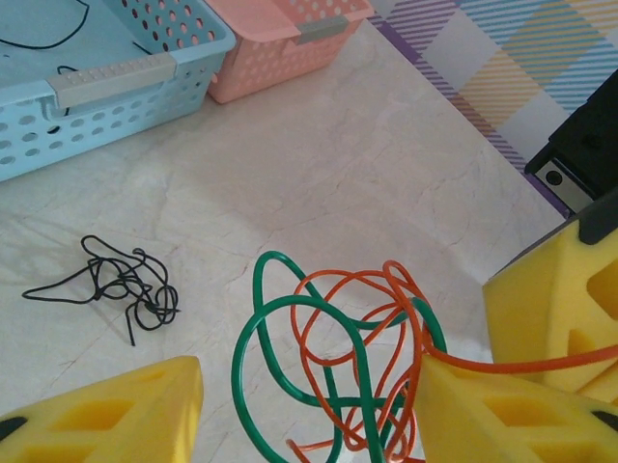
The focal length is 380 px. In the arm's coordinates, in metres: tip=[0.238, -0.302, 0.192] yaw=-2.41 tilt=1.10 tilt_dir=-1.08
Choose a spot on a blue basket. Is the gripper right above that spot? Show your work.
Blue basket: at (106, 82)
Spot straight below the gripper: (182, 440)
Error right in the picture ≈ -0.089 m
Error up in the picture ≈ 0.173 m
Picture right, in the arm's axes = (cos(yaw), sin(yaw)) = (cos(-2.41), sin(-2.41)) = (-0.744, -0.668)
Picture up, in the arm's axes = (-sin(yaw), cos(yaw)) = (0.668, -0.744)
Move = error right × picture right + error up × picture up = -0.089 × (-0.744, -0.668) + 0.173 × (0.668, -0.744) = (0.182, -0.069) m
Goal = tip + move = (0.238, -0.302) + (0.182, -0.069) = (0.420, -0.371) m
Distance to move = √(0.182² + (-0.069)²) = 0.195 m
Lined up (within 0.02 m)? 0.195 ≥ 0.02, so no
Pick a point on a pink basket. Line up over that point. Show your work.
Pink basket: at (280, 43)
Spot straight below the gripper: (182, 440)
Error right in the picture ≈ 0.019 m
Error up in the picture ≈ 0.306 m
Picture right, in the arm's axes = (cos(yaw), sin(yaw)) = (cos(-2.41), sin(-2.41)) = (-0.744, -0.668)
Picture up, in the arm's axes = (-sin(yaw), cos(yaw)) = (0.668, -0.744)
Move = error right × picture right + error up × picture up = 0.019 × (-0.744, -0.668) + 0.306 × (0.668, -0.744) = (0.190, -0.240) m
Goal = tip + move = (0.238, -0.302) + (0.190, -0.240) = (0.428, -0.542) m
Distance to move = √(0.190² + (-0.240)²) = 0.306 m
Lined up before the move (within 0.02 m)? 0.306 ≥ 0.02, so no
